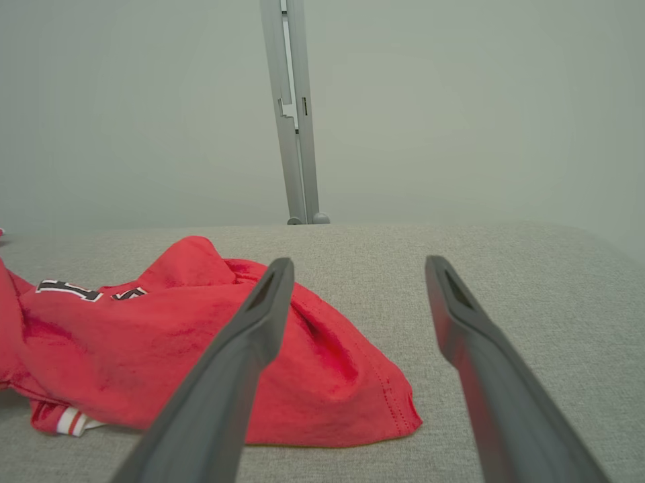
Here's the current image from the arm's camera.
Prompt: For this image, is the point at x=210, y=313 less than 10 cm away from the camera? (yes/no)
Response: No.

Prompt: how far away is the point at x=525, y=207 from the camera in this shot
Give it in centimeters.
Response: 63.6

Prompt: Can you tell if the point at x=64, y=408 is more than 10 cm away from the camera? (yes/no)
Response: Yes.

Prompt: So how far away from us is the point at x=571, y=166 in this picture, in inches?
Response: 23.1

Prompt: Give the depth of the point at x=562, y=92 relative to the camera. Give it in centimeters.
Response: 53.2

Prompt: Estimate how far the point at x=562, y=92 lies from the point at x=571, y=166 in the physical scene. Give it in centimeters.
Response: 14.1

